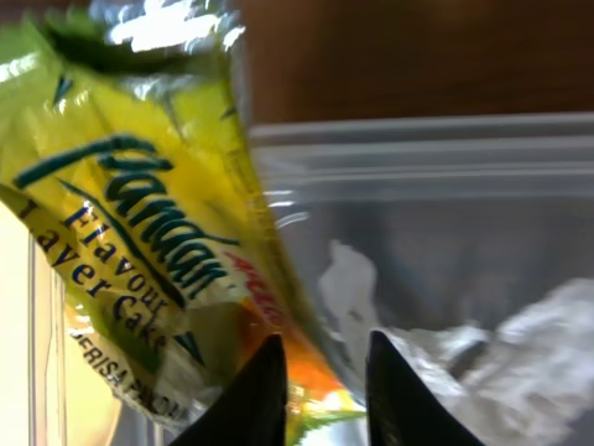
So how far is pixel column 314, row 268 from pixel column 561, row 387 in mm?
114 millimeters
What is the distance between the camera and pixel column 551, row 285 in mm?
160 millimeters
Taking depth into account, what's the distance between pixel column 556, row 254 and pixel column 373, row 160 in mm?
85 millimeters
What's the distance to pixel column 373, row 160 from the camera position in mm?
170 millimeters
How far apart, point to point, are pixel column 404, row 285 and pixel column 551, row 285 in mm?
60 millimeters
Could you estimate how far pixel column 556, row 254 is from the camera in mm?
159 millimeters
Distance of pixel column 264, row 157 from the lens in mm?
176 millimeters
